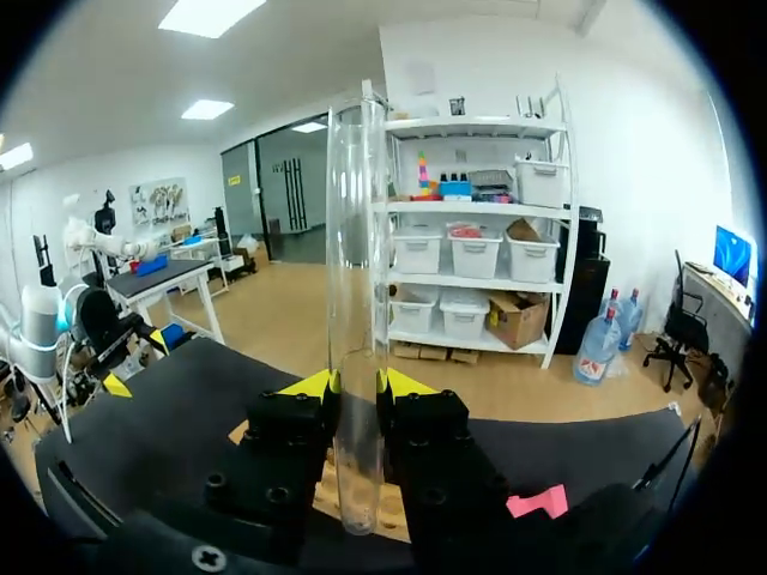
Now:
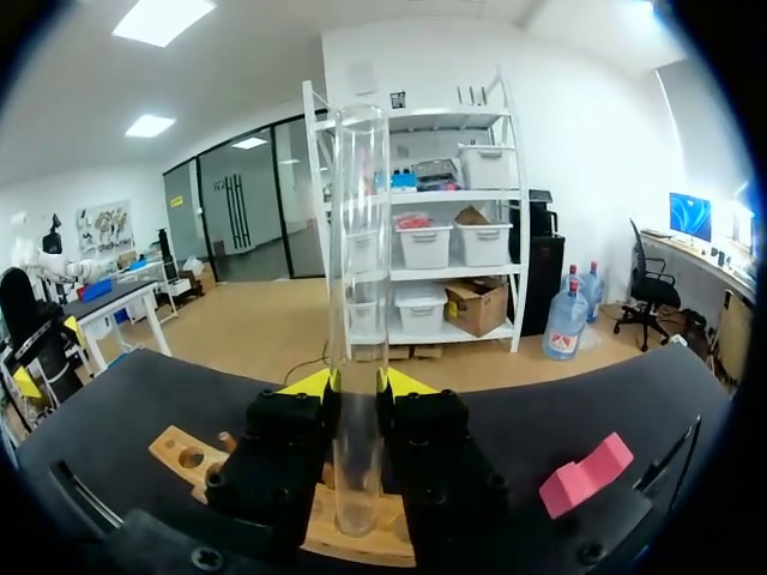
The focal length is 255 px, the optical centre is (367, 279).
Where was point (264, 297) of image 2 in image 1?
[315, 281]
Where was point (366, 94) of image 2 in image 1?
[423, 94]
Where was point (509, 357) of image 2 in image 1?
[540, 373]
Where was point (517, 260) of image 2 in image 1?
[560, 279]
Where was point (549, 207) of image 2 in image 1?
[599, 227]
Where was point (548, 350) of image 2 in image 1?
[576, 372]
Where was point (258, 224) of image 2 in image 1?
[315, 207]
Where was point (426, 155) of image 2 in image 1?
[483, 161]
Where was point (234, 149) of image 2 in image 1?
[294, 132]
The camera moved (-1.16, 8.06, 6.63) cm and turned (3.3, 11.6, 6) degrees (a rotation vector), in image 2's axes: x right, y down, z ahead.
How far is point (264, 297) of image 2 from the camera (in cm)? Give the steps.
Match in image 1: (315, 281)
Lens distortion: small
Without the rotation = (315, 281) rotated by (-3.3, -11.6, -6) degrees = (259, 305)
Parallax in y = 305 − 297 = 8 px, too small to triangulate
Depth by eye ≈ 293.1 cm
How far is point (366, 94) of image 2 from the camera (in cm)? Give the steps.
Match in image 1: (423, 94)
Lens distortion: too large to triangulate
Depth by eye ≈ 147.7 cm
